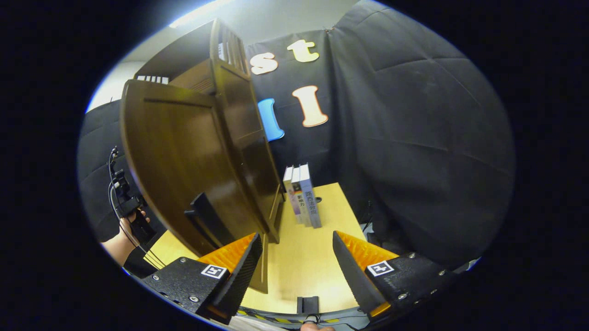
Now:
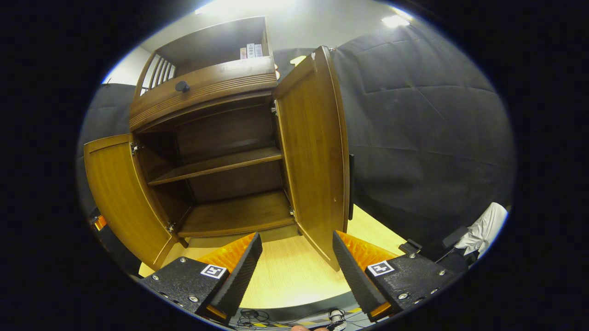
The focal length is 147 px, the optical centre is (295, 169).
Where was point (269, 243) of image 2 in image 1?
hidden
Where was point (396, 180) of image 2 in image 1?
[415, 188]
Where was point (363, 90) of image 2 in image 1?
[372, 68]
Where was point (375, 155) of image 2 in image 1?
[393, 152]
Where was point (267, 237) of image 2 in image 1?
hidden
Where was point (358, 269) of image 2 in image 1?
on the gripper
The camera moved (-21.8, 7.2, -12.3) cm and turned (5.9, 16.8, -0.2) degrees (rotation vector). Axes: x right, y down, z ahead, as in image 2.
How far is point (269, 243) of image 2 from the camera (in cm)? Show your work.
In image 1: hidden, so can't triangulate
Depth by eye: about 49.7 cm
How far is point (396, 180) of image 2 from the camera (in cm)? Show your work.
In image 1: (415, 188)
Lens distortion: too large to triangulate
Depth by eye: about 67.1 cm
